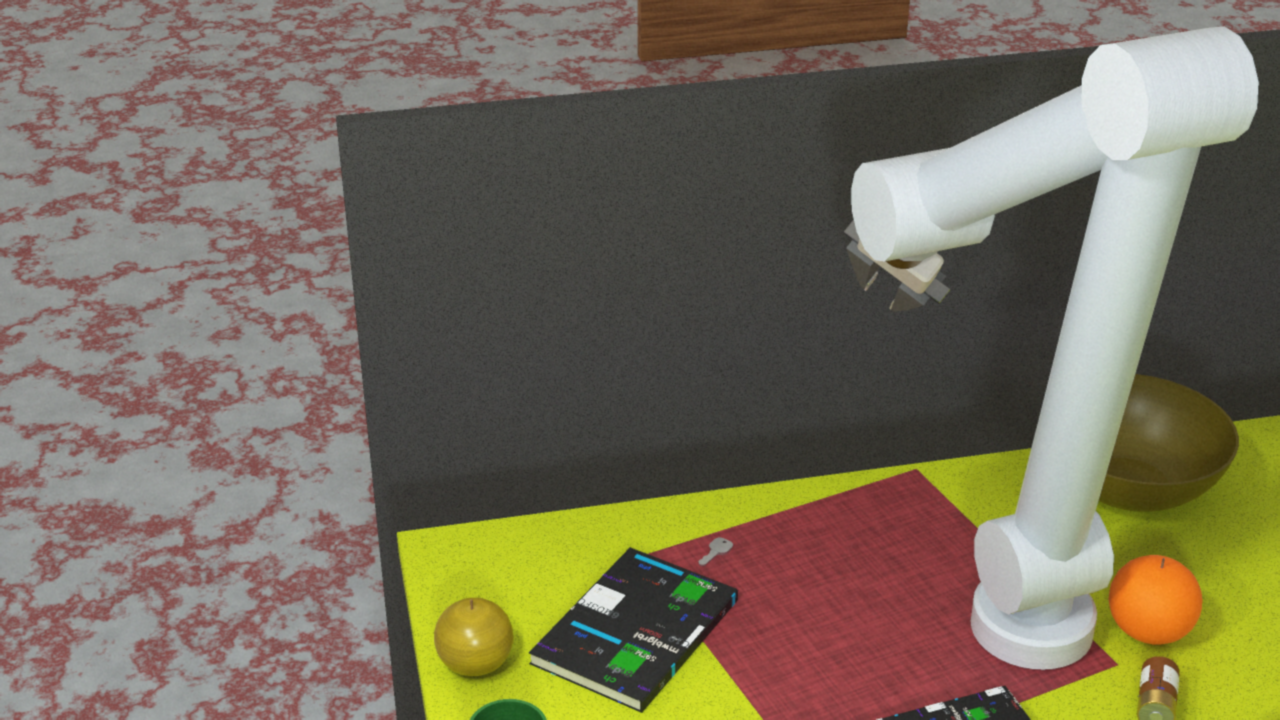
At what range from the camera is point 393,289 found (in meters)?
1.989

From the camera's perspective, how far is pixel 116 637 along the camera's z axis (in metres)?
3.025

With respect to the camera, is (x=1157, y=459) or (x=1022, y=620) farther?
(x=1157, y=459)

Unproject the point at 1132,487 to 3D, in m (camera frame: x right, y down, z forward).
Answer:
(0.484, 0.125, 1.780)

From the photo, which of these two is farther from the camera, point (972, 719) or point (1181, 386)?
point (1181, 386)

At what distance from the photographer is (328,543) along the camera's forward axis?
323.2 centimetres

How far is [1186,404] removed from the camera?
75.33 inches

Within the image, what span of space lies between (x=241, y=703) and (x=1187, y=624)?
171.4cm

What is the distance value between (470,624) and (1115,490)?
656mm

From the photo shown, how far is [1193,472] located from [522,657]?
28.87 inches

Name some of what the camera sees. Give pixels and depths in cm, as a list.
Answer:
- book [634, 629]: 168.2 cm

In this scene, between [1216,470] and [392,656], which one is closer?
[1216,470]

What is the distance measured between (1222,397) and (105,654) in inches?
71.47

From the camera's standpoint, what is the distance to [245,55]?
4998 mm

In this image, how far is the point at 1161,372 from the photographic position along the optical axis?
2292 mm

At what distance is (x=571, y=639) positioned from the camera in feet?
5.480

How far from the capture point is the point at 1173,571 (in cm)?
165.8

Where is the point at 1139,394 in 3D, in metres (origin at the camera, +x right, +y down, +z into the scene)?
(0.534, 0.037, 1.935)
